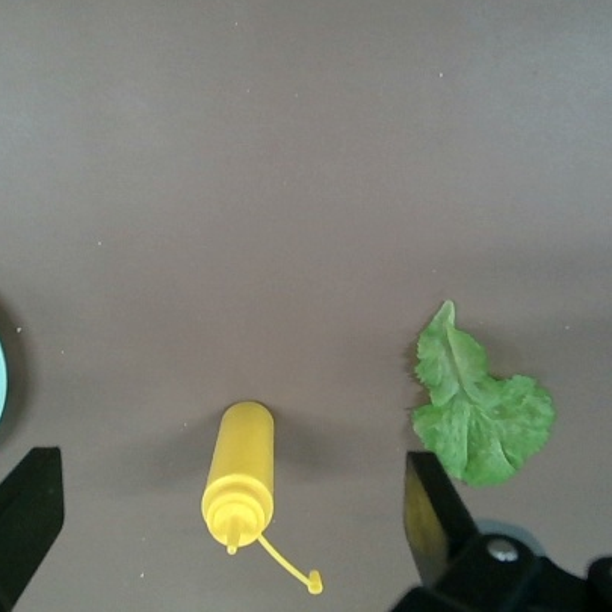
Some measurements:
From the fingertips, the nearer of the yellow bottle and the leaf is the yellow bottle.
